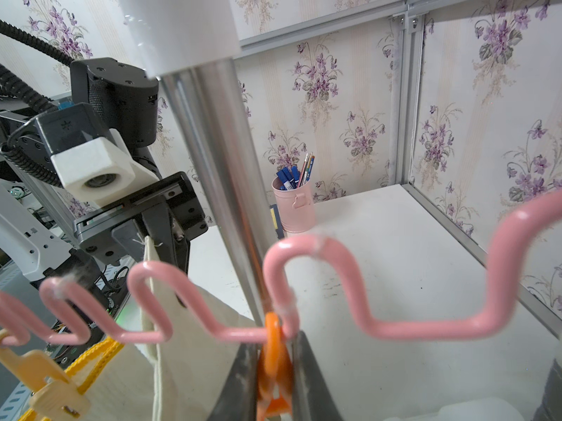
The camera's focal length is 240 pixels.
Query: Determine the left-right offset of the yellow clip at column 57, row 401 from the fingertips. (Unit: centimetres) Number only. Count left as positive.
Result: 13.8
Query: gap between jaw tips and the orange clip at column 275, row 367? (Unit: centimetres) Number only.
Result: 2.3
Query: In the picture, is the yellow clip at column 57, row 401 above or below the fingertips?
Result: below
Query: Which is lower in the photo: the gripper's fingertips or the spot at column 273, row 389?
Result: the spot at column 273, row 389
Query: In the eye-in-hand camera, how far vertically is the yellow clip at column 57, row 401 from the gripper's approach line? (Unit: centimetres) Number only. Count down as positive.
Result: 8.2
